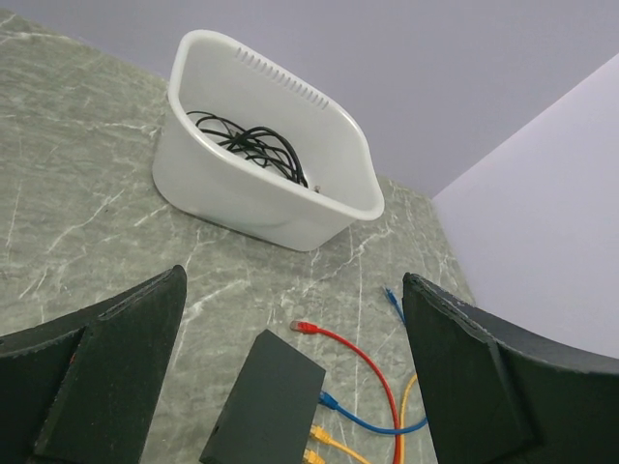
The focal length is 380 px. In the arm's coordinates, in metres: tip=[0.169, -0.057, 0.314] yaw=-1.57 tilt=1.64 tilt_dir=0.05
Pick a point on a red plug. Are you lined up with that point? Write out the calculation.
Red plug: pixel (297, 326)
Where the gripper would land if lowered vertically: (94, 449)
Offset right in the image: about 0.198 m
Offset up in the image: about 0.188 m
Image right, in the arm's axes = (cos(yaw), sin(yaw)) = (cos(-1.57), sin(-1.57)) = (0.001, -1.000)
Image up, in the arm's axes = (-sin(yaw), cos(yaw)) = (1.000, 0.001)
Move = offset right * image right + offset up * image up = 0.198 * (0.001, -1.000) + 0.188 * (1.000, 0.001) = (0.188, -0.198) m
Goal = tip + move = (0.169, -0.057) + (0.188, -0.198) = (0.357, -0.255) m
Length of the move = sqrt(0.188^2 + (-0.198)^2) = 0.273 m
Lined up (within 0.02 m)? 0.273 >= 0.02, so no
